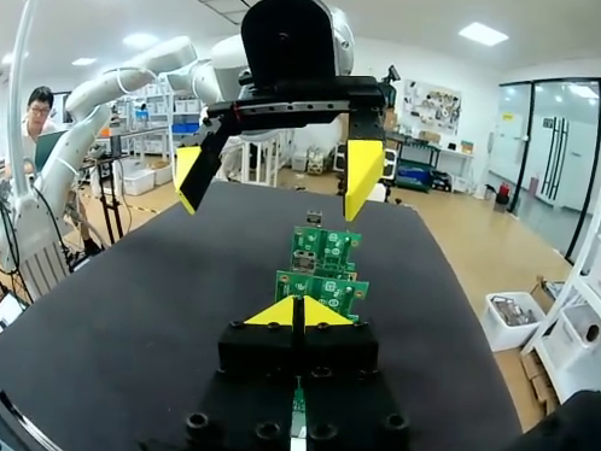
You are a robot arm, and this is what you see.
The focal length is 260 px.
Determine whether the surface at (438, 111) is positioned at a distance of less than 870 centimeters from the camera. yes
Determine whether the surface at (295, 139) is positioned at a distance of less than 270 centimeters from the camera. no
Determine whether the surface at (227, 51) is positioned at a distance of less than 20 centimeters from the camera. no
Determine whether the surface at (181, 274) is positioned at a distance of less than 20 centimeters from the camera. no
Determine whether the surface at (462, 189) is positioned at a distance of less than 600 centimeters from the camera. yes
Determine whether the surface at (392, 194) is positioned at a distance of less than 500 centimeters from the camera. yes
